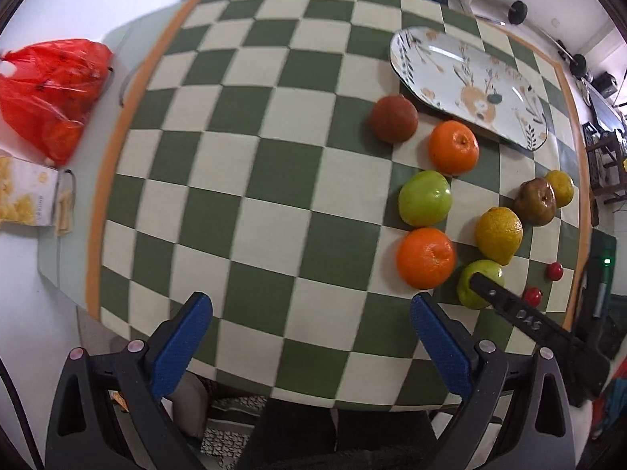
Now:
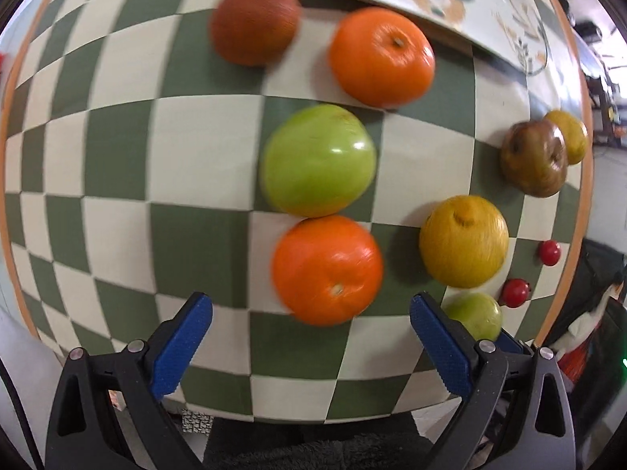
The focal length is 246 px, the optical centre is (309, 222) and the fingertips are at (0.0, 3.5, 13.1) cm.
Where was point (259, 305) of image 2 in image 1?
[374, 288]
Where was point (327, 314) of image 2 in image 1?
[430, 276]
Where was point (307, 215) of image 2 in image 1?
[420, 224]
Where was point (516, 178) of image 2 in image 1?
[525, 215]
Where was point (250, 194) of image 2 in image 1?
[382, 215]
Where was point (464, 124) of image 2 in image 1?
[493, 185]
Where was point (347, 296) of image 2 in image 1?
[441, 265]
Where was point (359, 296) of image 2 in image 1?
[447, 265]
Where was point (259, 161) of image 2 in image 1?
[388, 198]
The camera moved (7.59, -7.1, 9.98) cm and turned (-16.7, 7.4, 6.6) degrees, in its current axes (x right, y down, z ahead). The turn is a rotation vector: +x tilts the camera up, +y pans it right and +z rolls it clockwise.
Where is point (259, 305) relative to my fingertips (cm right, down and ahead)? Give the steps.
Match in image 1: (374, 288)
Lens distortion: small
Without the rotation = (374, 288) rotated by (16.7, -7.4, -6.6) degrees = (342, 208)
Shift in y = 208 - 305 = -97 px
Pixels from centre = 208 - 222 = -14 px
Depth = (focal length × move down - pixels from centre × move ahead) / shift = (246 × (-7.1) - (-14) × 9.98) / (-97) = (-1746.6 - (-139.72)) / (-97) = -1606.88 / (-97) = 16.6 cm
Right of the camera ≈ -3.6 cm
Down from the camera ≈ 5.9 cm
Offset = (right, down, depth) - fingertips = (-3.6, 5.9, 16.6) - (0.0, 3.5, 13.1) = (-3.6, 2.4, 3.5) cm
Would the fingertips close on that exact spot? no
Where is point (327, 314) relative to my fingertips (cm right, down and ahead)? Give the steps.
Match in image 1: (430, 276)
Lens distortion: large, but it has little effect on this depth
Without the rotation = (430, 276) rotated by (16.7, -7.4, -6.6) degrees = (392, 191)
Shift in y = 191 - 314 = -123 px
Pixels from centre = 191 - 222 = -31 px
Depth = (focal length × move down - pixels from centre × move ahead) / shift = (246 × (-7.1) - (-31) × 9.98) / (-123) = (-1746.6 - (-309.38)) / (-123) = -1437.22 / (-123) = 11.7 cm
Right of the camera ≈ 0.9 cm
Down from the camera ≈ 4.6 cm
Offset = (right, down, depth) - fingertips = (0.9, 4.6, 11.7) - (0.0, 3.5, 13.1) = (0.9, 1.1, -1.4) cm
Would the fingertips close on that exact spot? yes
